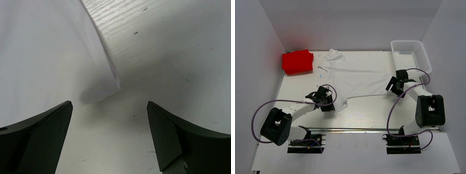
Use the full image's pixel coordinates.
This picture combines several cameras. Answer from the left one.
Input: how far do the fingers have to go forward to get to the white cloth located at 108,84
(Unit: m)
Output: That'd be 0.028 m.
